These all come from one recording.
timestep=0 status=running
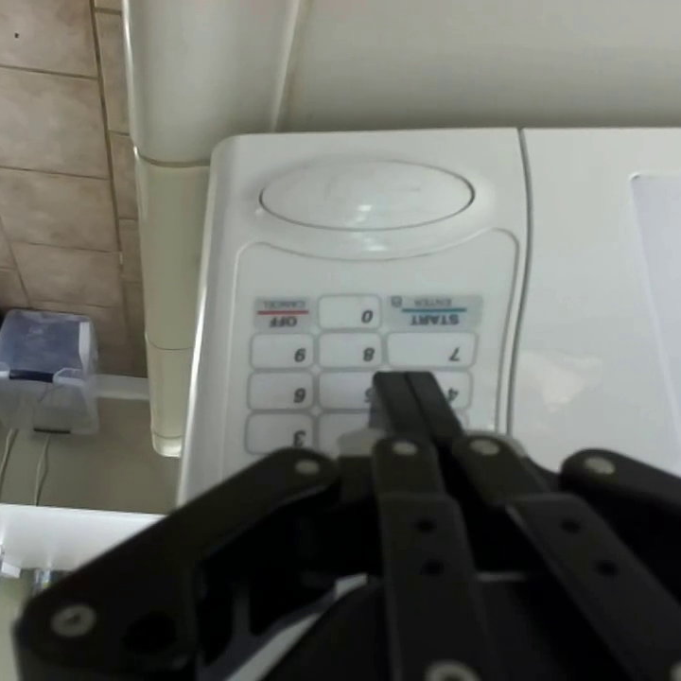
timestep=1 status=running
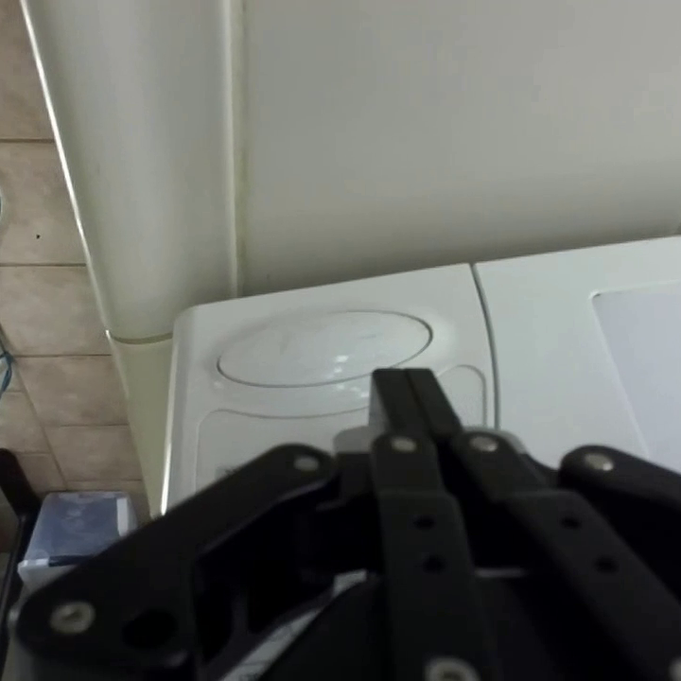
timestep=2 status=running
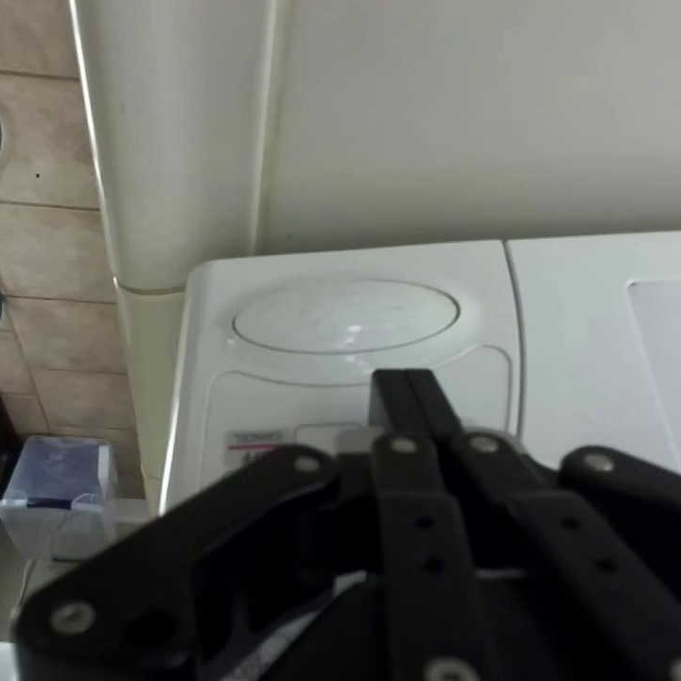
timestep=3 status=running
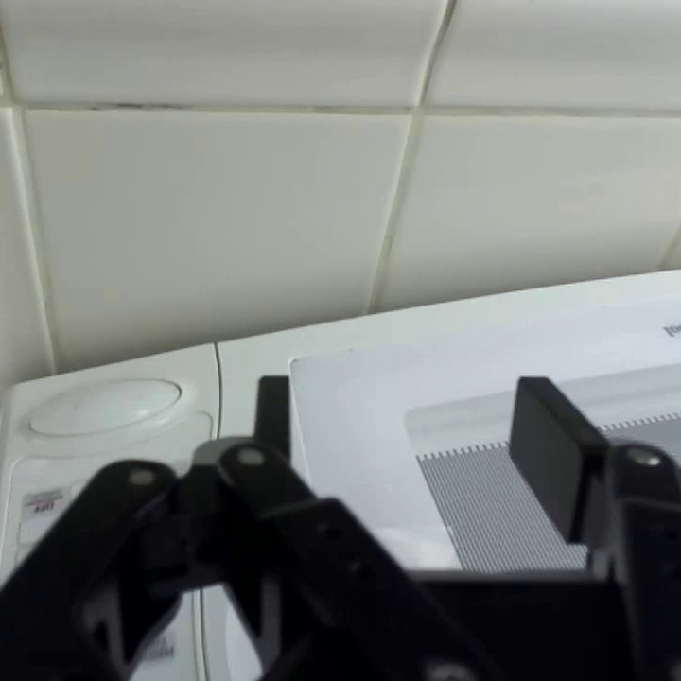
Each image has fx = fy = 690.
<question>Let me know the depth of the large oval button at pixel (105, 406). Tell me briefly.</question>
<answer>Maybe 28.9 cm.</answer>
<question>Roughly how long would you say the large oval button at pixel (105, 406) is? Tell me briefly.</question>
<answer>around 6.5 cm</answer>
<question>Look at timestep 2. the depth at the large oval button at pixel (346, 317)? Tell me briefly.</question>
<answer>Estimated at 19.7 cm.</answer>
